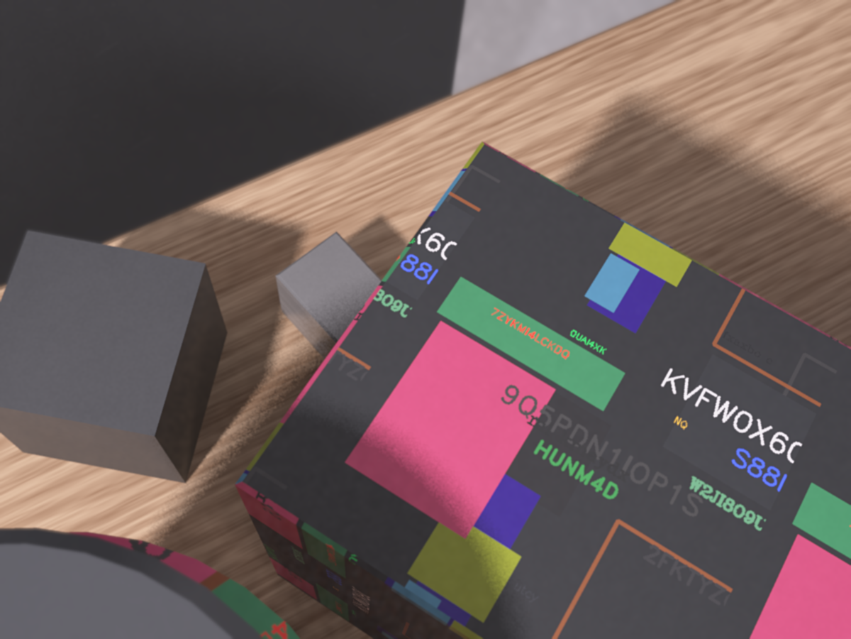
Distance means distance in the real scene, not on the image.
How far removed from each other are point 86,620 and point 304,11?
55.2 cm

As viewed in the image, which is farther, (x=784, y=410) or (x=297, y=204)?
(x=297, y=204)

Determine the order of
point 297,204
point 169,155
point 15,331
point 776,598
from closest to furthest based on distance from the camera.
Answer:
1. point 776,598
2. point 15,331
3. point 297,204
4. point 169,155

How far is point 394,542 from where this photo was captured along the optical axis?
0.14m

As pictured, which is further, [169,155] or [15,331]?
[169,155]

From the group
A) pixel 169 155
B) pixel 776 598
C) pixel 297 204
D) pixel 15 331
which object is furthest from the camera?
pixel 169 155

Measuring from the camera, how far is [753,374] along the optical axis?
0.15m

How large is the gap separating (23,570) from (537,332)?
7.9 centimetres

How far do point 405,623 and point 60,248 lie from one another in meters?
0.10

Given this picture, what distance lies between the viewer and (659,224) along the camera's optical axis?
0.25 m

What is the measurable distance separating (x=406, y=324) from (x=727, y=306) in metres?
0.05

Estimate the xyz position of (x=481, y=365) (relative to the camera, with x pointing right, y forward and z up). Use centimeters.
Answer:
(0.8, 14.6, -0.7)

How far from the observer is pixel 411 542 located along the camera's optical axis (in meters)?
0.14

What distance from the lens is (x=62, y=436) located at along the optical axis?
19.8 cm

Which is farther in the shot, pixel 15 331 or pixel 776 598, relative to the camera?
pixel 15 331

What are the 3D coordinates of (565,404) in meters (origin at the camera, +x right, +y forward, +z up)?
(0.020, 0.145, -0.012)

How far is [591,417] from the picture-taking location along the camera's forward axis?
0.14 metres

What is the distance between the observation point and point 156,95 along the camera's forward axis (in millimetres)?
600

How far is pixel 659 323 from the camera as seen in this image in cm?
15.1

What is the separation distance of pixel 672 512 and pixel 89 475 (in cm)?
13.4

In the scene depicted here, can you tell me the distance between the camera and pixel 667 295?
0.500ft

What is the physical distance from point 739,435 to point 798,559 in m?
0.02

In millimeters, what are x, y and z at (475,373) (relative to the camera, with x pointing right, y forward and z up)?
(7, 146, -8)
